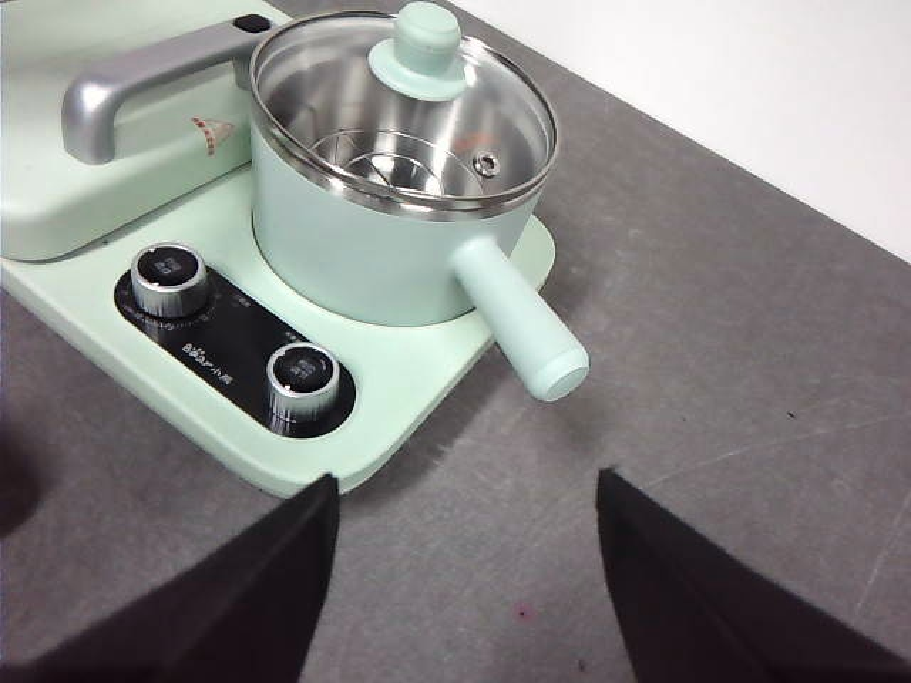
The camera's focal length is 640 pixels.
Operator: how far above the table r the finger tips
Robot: 21.4 centimeters.
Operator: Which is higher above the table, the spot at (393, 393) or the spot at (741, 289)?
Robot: The spot at (393, 393).
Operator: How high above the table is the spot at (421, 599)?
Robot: 0.0 centimeters.
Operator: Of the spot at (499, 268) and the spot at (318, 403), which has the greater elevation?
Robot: The spot at (499, 268).
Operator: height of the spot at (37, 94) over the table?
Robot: 9.3 centimeters.
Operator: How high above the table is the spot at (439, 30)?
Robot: 18.4 centimeters.
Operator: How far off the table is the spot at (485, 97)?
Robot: 14.7 centimeters.
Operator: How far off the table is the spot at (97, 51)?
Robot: 9.3 centimeters.
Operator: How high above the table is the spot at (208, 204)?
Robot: 5.7 centimeters.
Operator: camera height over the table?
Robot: 32.5 centimeters.
